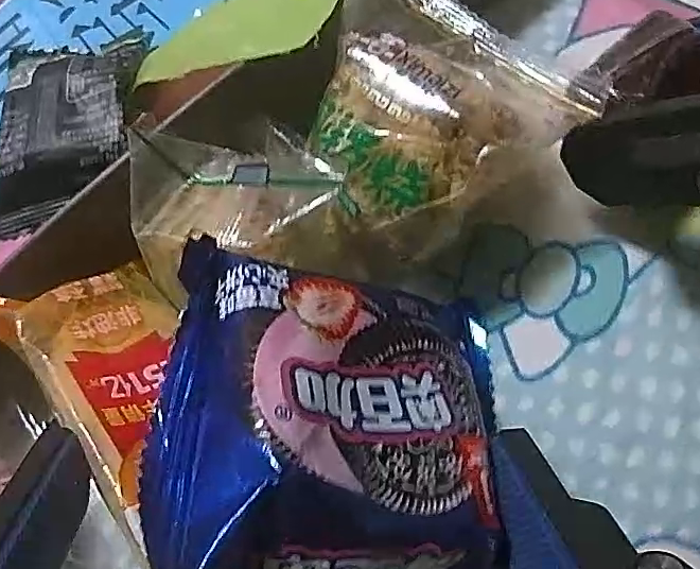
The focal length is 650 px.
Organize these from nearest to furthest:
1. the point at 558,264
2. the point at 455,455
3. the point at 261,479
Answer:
1. the point at 261,479
2. the point at 455,455
3. the point at 558,264

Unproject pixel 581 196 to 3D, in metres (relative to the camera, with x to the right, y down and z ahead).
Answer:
(0.052, -0.019, 0.140)

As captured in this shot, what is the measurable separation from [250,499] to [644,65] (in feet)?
0.346

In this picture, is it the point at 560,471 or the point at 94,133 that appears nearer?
the point at 560,471

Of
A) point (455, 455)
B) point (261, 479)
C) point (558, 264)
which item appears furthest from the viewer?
point (558, 264)

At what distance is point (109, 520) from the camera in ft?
0.456

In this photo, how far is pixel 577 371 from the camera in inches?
4.99

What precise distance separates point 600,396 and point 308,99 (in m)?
0.090

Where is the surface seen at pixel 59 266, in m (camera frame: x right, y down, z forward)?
(-0.066, -0.004, 0.140)

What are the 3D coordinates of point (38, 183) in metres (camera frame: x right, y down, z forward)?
(-0.081, -0.026, 0.156)

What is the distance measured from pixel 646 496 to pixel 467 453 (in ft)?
0.130

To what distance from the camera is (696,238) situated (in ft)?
0.416

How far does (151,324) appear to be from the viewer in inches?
5.03

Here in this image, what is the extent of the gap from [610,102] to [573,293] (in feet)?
0.133

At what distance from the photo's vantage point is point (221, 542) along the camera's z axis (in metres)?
0.082

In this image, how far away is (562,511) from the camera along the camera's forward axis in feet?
0.291

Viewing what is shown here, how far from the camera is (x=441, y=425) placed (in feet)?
0.357

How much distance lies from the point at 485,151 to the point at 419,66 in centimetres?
2.2

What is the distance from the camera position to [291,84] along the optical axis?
0.141 metres

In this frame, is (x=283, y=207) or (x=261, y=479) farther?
(x=283, y=207)

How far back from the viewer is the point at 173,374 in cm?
9.7

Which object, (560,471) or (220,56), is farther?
(220,56)
